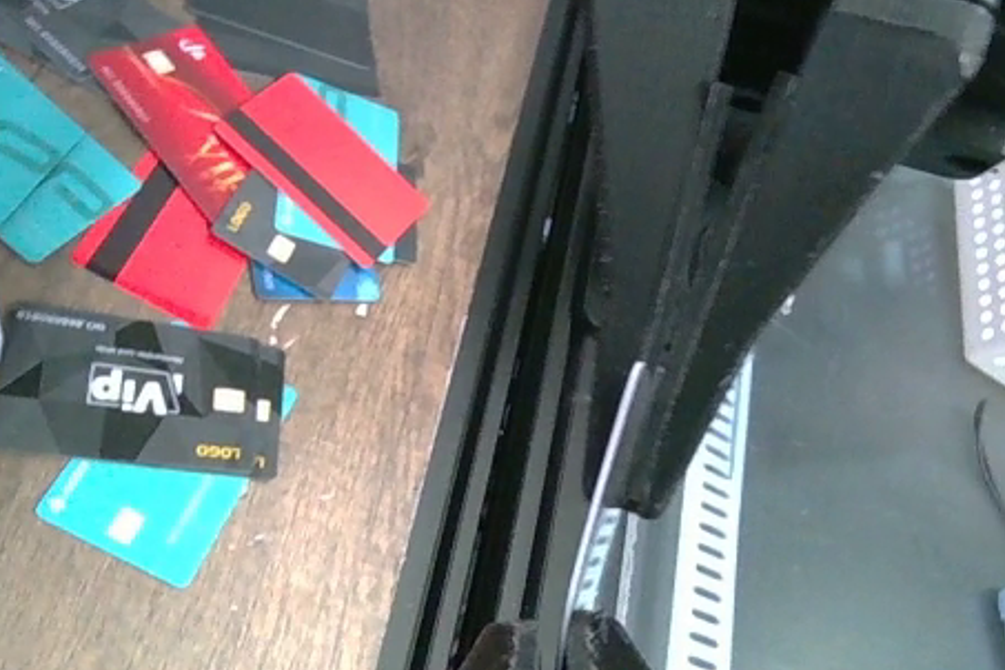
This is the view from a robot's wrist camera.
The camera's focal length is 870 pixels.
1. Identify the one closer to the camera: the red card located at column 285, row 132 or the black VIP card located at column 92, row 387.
black VIP card
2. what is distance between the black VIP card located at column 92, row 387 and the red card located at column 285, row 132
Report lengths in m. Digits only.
0.142
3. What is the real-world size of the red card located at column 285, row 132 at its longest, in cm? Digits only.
8.5
